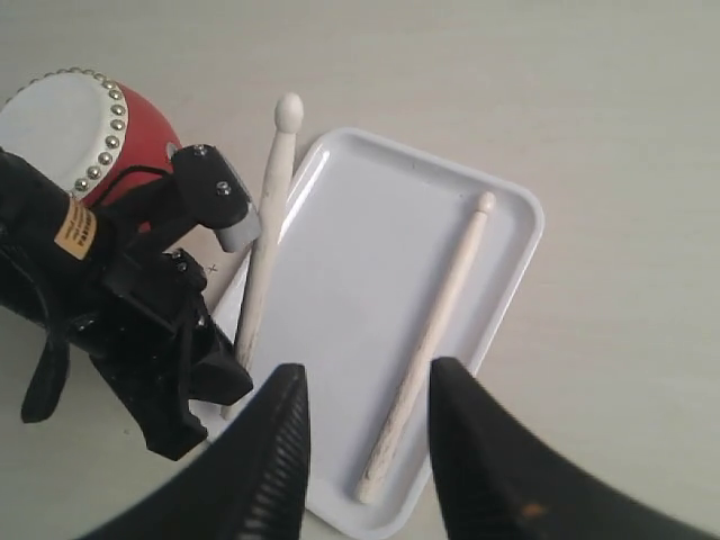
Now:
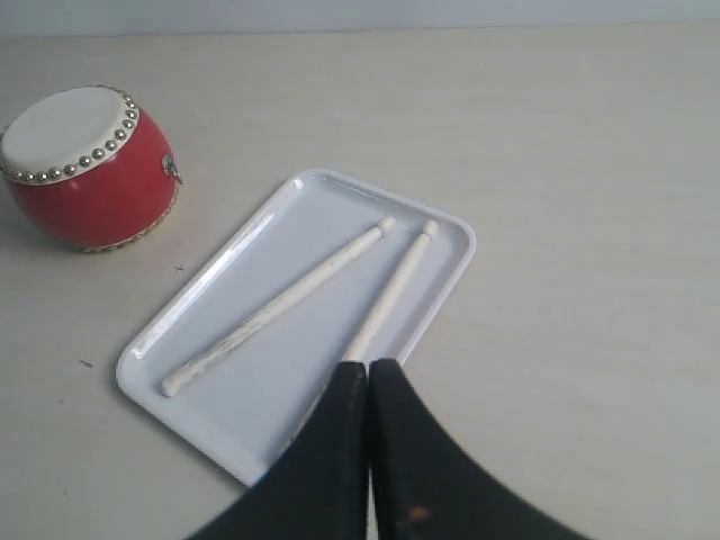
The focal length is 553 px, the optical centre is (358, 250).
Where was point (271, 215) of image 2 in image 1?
[300, 196]
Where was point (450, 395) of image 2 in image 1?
[530, 411]
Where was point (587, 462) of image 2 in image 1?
[687, 482]
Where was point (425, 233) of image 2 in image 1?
[482, 211]
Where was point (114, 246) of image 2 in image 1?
hidden
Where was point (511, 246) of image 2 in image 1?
[585, 215]
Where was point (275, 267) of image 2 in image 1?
[315, 264]
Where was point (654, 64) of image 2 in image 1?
out of view
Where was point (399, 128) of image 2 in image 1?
[433, 56]
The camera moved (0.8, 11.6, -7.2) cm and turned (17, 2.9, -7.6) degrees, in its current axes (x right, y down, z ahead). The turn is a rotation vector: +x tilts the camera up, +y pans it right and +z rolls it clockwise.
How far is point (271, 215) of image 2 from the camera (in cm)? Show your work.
In image 1: (300, 196)
Lens distortion: small
With the camera's turn undone = (300, 196) rotated by (-17, -2.9, 7.6) degrees = (267, 352)
Shift in y = 352 - 215 = 137 px
Pixels from centre = 352 - 250 = 102 px
Depth = (focal length * move down - pixels from centre * move ahead) / shift = (553 * 11.6 - 102 * (-7.2)) / 137 = (6414.8 - (-734.4)) / 137 = 7149.2 / 137 = 52.2 cm
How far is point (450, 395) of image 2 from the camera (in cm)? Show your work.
In image 1: (530, 411)
Lens distortion: small
With the camera's turn undone = (530, 411) rotated by (-17, -2.9, 7.6) degrees = (486, 632)
Shift in y = 632 - 395 = 237 px
Pixels from centre = 632 - 250 = 382 px
Depth = (focal length * move down - pixels from centre * move ahead) / shift = (553 * 11.6 - 382 * (-7.2)) / 237 = (6414.8 - (-2750.4)) / 237 = 9165.2 / 237 = 38.7 cm
